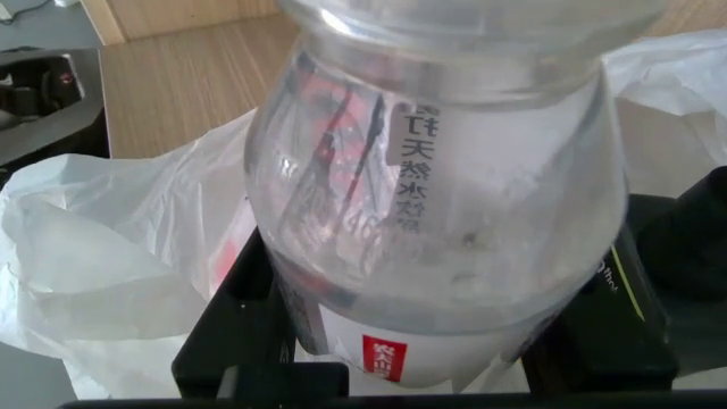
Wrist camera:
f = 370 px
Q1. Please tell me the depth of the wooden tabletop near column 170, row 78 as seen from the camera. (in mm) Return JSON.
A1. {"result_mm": 289}

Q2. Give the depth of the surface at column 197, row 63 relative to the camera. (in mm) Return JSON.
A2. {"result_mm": 304}

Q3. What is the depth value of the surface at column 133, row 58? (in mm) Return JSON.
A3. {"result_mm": 303}

